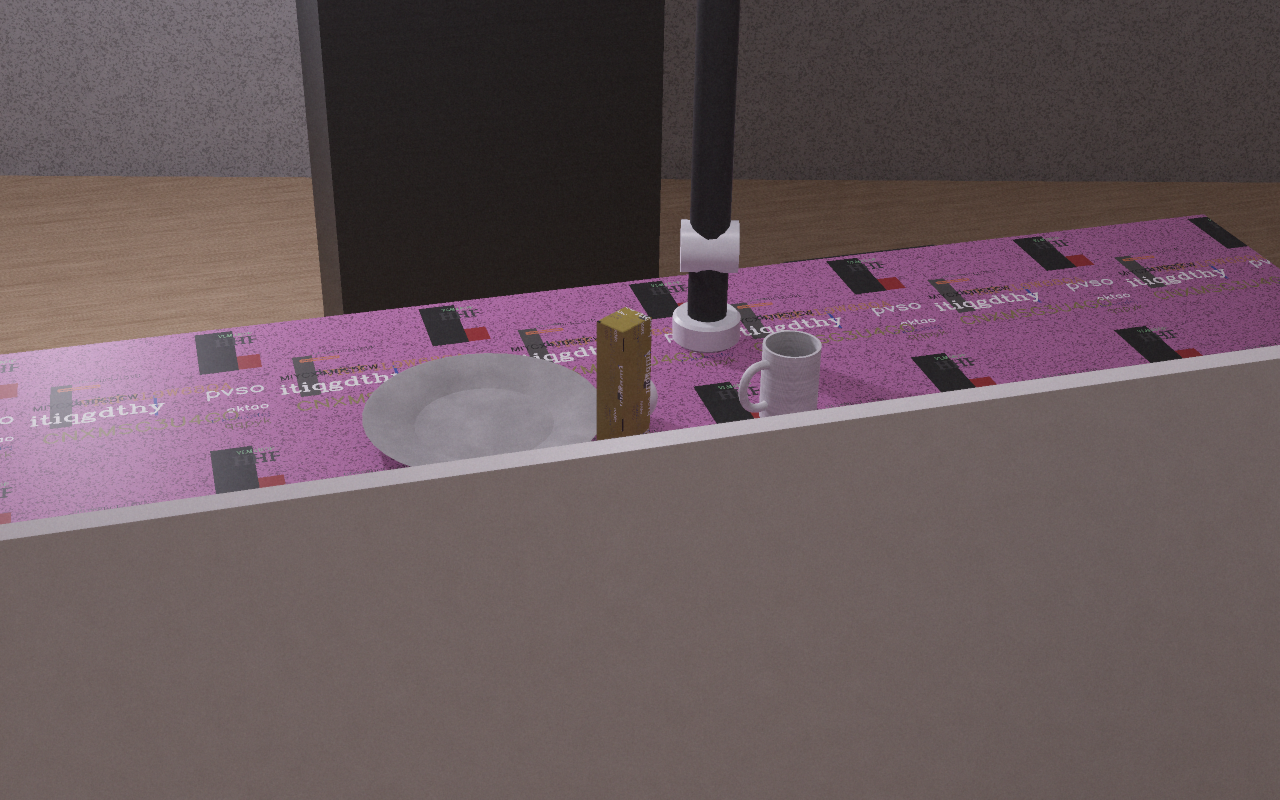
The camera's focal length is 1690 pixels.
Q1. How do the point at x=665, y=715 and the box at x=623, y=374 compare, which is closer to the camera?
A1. the point at x=665, y=715

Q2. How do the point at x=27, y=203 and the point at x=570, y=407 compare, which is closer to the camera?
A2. the point at x=570, y=407

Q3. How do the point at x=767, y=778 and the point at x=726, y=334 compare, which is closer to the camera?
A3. the point at x=767, y=778

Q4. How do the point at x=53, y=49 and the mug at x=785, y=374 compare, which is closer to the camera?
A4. the mug at x=785, y=374

